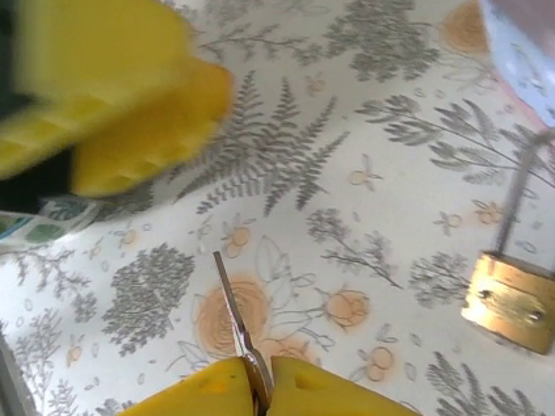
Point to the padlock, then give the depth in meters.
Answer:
(516, 301), 0.175 meters

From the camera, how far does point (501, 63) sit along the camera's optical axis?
225 millimetres

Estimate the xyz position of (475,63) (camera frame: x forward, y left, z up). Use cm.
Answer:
(25.3, -9.7, 7.1)

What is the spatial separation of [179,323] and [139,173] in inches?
4.43

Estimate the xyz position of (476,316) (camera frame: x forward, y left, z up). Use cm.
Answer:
(18.5, -7.0, -3.8)

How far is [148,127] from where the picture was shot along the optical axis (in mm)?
162

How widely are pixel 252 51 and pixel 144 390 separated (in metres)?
0.221

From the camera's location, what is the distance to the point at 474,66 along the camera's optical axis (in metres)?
0.253

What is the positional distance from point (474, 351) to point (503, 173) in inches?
2.99

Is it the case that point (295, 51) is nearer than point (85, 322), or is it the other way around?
point (85, 322)

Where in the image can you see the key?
(239, 324)

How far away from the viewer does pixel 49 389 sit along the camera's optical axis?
0.277m

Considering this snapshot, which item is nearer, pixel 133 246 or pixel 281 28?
pixel 133 246

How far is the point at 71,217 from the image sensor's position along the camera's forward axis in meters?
0.296

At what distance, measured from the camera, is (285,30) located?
338 millimetres

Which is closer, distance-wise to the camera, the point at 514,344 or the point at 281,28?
the point at 514,344

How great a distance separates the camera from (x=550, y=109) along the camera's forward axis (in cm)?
19.7

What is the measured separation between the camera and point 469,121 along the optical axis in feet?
0.785
